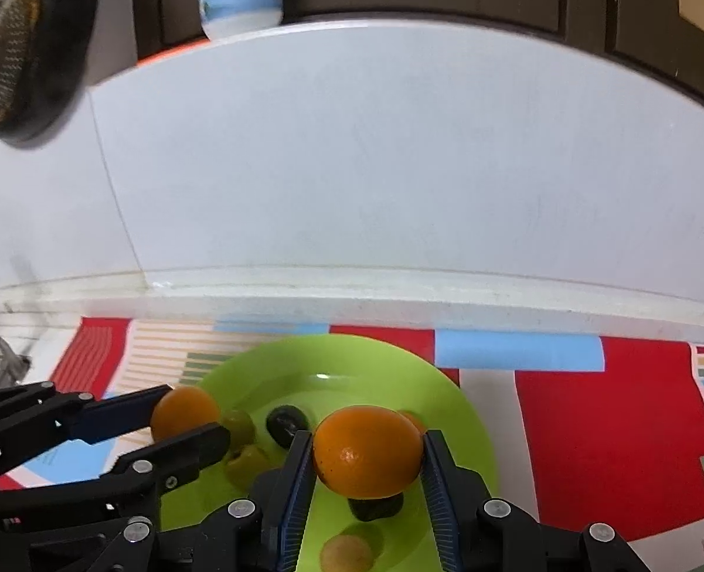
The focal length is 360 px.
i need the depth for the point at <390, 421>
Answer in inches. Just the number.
4.0
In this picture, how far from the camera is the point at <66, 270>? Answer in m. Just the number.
0.321
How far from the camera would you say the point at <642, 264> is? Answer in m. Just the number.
0.243
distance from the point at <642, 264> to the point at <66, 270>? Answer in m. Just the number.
0.587
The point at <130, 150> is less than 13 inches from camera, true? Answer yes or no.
yes
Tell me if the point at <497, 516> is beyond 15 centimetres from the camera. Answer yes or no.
no
